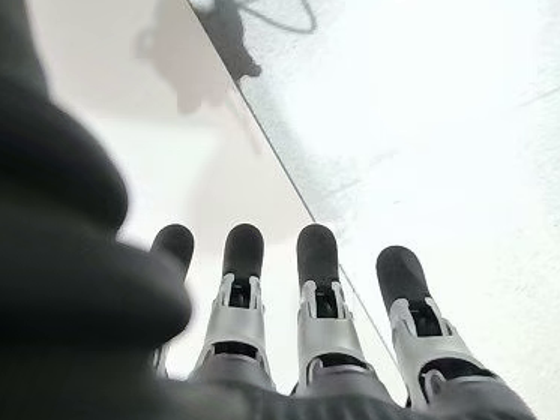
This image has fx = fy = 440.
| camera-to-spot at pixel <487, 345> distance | 64.6 cm |
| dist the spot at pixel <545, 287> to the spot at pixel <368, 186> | 26.2 cm |
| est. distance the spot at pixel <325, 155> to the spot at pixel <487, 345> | 35.3 cm |
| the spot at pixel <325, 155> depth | 58.2 cm |
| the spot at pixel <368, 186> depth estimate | 59.2 cm |
